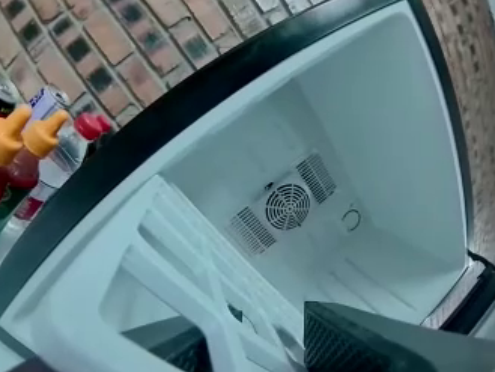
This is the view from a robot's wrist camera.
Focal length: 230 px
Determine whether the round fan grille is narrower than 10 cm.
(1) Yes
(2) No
1
